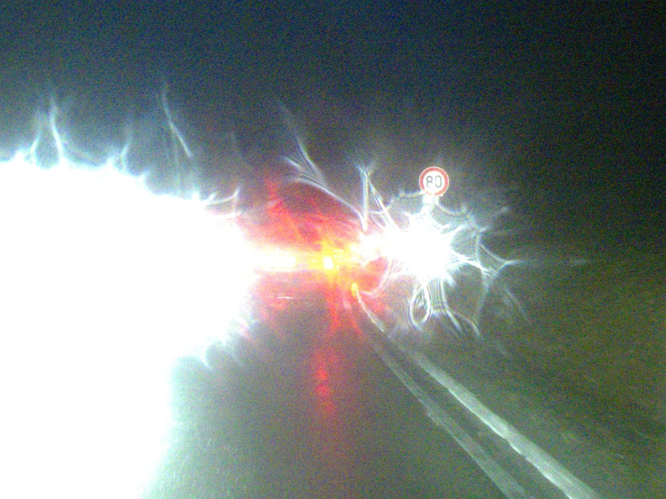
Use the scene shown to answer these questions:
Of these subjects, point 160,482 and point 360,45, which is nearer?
point 160,482

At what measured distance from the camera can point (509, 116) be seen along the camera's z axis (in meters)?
33.1

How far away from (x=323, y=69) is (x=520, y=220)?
192 inches

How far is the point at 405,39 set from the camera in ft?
109

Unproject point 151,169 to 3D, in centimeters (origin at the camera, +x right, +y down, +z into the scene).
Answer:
(-831, -364, 7705)

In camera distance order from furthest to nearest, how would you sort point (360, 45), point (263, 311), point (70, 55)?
point (70, 55) > point (360, 45) > point (263, 311)

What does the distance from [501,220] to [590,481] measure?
2385 cm

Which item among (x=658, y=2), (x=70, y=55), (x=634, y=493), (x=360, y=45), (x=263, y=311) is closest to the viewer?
(x=634, y=493)

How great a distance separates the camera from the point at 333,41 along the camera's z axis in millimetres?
33022

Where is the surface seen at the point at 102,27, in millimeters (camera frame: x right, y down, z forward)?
(-9558, -9141, 69684)

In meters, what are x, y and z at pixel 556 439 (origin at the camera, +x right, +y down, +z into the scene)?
(1.49, 1.26, 11.30)

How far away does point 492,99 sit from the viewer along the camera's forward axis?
33076 mm

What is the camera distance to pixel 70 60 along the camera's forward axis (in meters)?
69.5

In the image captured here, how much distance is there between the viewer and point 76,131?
6956cm

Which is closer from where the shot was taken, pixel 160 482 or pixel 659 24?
pixel 160 482

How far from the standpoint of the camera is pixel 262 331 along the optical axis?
964 inches

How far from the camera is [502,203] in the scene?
33189mm

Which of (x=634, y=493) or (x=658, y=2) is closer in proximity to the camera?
(x=634, y=493)

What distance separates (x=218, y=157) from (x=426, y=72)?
389 inches

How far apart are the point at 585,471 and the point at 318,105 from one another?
24009mm

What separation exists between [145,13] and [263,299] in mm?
54124

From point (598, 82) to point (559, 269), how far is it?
6.57 meters

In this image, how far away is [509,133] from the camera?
33150mm
